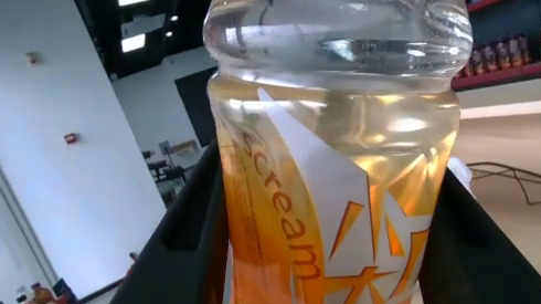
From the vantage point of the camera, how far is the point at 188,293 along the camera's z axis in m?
0.069

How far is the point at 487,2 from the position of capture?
73.11 inches

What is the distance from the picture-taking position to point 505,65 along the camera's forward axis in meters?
1.803

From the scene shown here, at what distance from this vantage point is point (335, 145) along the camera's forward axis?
0.076 m

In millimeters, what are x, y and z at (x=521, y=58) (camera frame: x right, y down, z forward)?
(1268, -475, 1734)

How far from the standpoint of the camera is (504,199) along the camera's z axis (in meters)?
0.626

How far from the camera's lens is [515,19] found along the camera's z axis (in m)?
1.884

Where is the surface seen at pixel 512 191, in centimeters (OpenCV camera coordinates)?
(44.8, 7.4, 63.5)

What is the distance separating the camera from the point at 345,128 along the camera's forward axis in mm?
76

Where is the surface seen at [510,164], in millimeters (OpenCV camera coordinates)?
(488, 25, 699)

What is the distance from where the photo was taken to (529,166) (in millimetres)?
661

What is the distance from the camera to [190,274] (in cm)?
7.3
